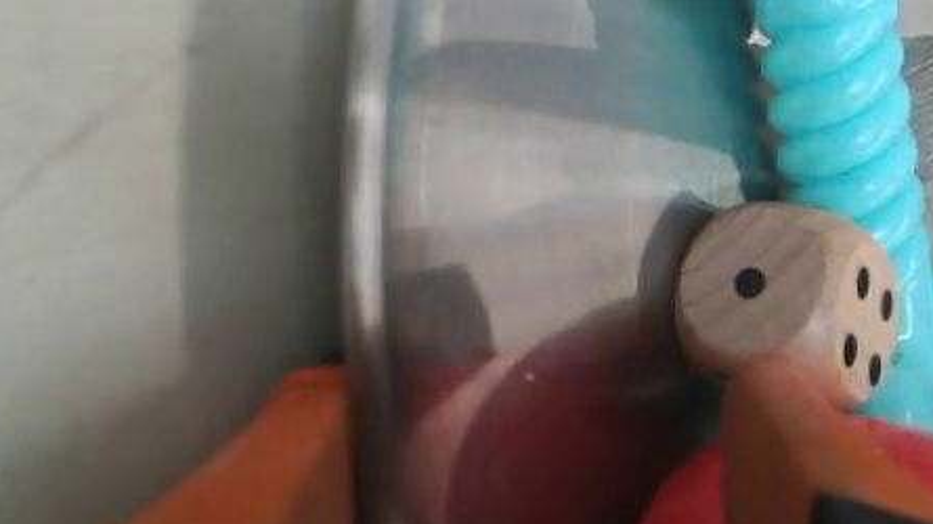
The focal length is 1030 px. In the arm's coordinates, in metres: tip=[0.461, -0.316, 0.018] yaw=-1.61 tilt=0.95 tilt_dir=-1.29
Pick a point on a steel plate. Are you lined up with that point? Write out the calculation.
Steel plate: at (378, 114)
Where the gripper would land if lowered vertically: (437, 393)
Offset right in the picture ≈ -0.008 m
Offset up in the picture ≈ 0.036 m
Picture right, in the arm's axes = (cos(yaw), sin(yaw)) = (cos(-1.61), sin(-1.61)) = (-0.039, -0.999)
Picture up, in the arm's axes = (-sin(yaw), cos(yaw)) = (0.999, -0.039)
Move = offset right × picture right + offset up × picture up = -0.008 × (-0.039, -0.999) + 0.036 × (0.999, -0.039) = (0.036, 0.007) m
Target = tip + move = (0.461, -0.316) + (0.036, 0.007) = (0.497, -0.309) m
Distance to move = √(0.036² + 0.007²) = 0.037 m
Lined up (within 0.02 m)? 0.037 ≥ 0.02, so no
